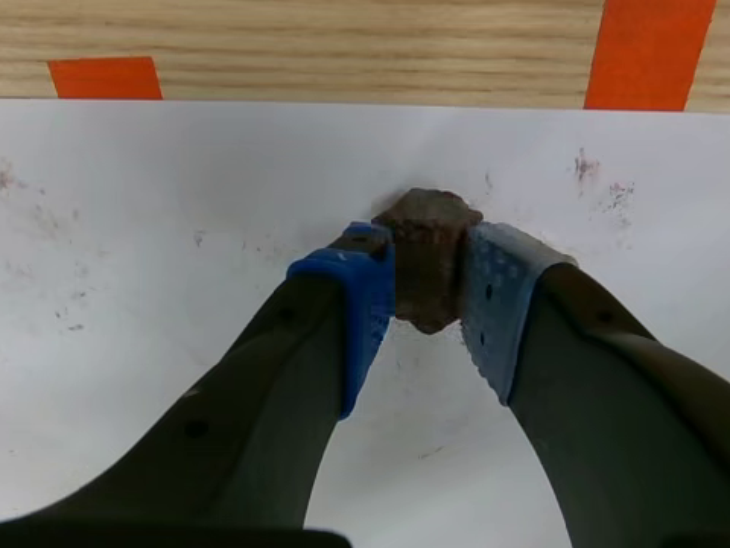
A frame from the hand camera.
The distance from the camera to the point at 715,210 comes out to 5 in.
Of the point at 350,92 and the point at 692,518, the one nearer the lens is the point at 692,518.
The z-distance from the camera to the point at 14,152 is 5 in.
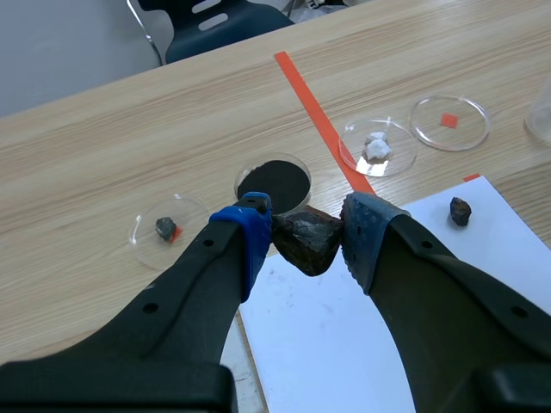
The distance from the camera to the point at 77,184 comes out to 17 in.
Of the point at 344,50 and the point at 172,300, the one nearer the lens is the point at 172,300.
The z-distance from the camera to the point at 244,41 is 22 in.
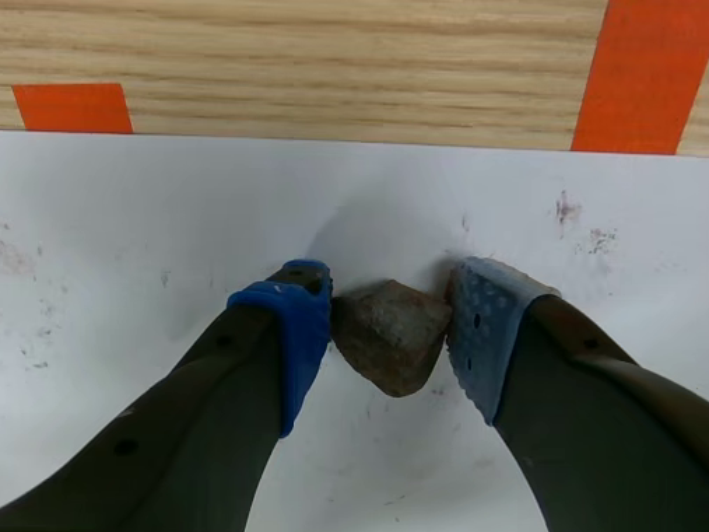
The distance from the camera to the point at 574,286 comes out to 5 in.
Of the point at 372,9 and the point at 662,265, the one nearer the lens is the point at 372,9.
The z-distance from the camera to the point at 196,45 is 4 in.
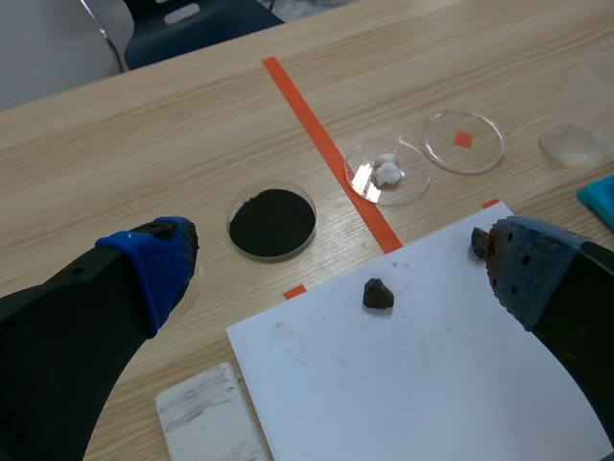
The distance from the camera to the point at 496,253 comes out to 4 in.
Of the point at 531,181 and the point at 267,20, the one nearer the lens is the point at 531,181.
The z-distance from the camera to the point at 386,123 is 17 in.
